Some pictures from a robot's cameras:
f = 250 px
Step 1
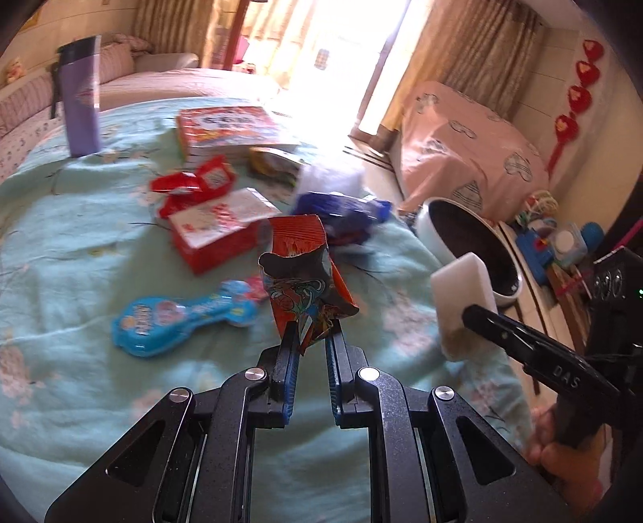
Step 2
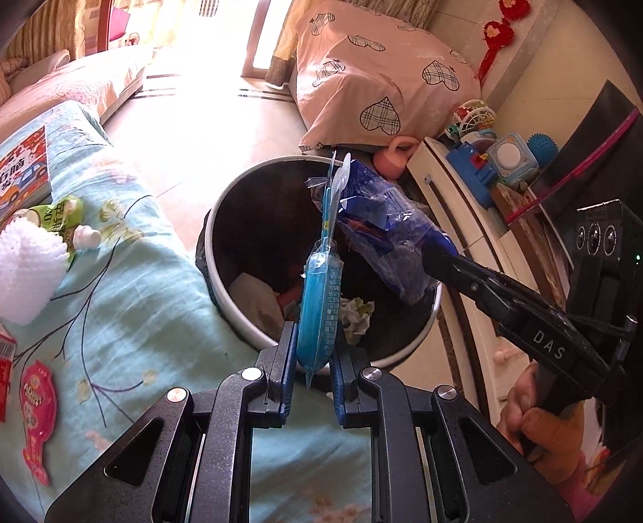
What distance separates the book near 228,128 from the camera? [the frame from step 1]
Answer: 30.7 centimeters
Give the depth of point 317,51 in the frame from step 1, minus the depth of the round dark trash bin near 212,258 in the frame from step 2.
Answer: 217.0 centimeters
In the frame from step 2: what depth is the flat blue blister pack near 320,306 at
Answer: 8.8 centimeters
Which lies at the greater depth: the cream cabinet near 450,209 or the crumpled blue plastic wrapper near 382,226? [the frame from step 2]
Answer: the cream cabinet
